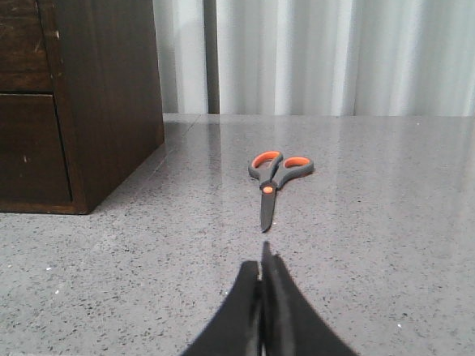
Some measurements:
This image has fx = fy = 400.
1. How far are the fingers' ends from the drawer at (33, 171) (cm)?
32.3 centimetres from the fingertips.
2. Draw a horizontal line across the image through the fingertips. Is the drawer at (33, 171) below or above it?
The drawer at (33, 171) appears above the fingertips in the image.
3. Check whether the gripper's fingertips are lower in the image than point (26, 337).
No.
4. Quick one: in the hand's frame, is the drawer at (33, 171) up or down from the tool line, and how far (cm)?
It's 4.9 centimetres down in the gripper's frame.
